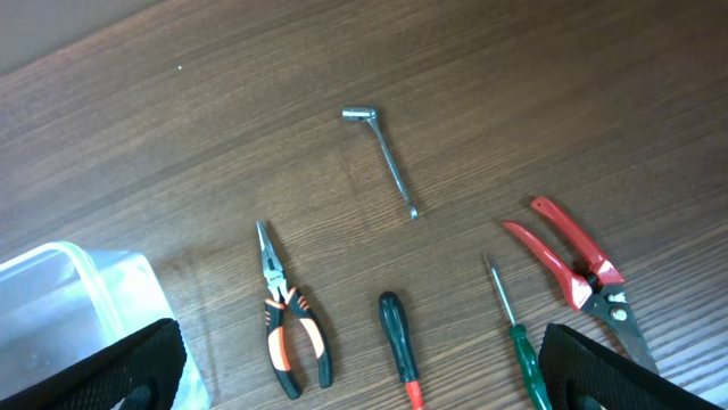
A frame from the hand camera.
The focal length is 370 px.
the pliers near (593, 289) range from camera (inches): 12.4
distance, fingertips to the container near (66, 302) (inches): 16.5
the pliers near (593, 289) lateral displacement (inches): 7.8 to the right
